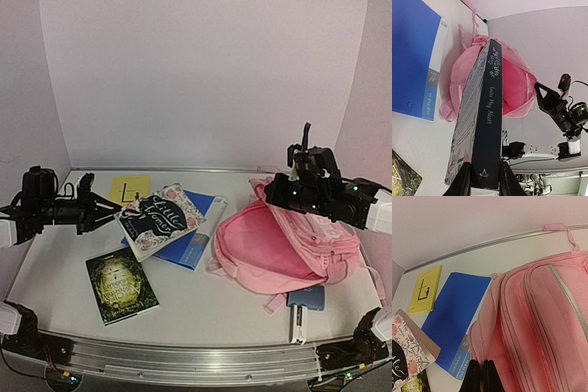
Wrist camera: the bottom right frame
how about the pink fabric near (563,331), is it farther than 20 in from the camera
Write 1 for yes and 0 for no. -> 0
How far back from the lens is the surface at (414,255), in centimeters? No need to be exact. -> about 67 cm
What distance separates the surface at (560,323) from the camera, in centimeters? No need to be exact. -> about 24 cm
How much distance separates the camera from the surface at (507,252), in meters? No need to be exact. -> about 0.48 m
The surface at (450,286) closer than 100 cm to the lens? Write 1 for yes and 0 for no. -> 1
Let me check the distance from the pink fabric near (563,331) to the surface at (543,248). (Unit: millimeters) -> about 294 mm
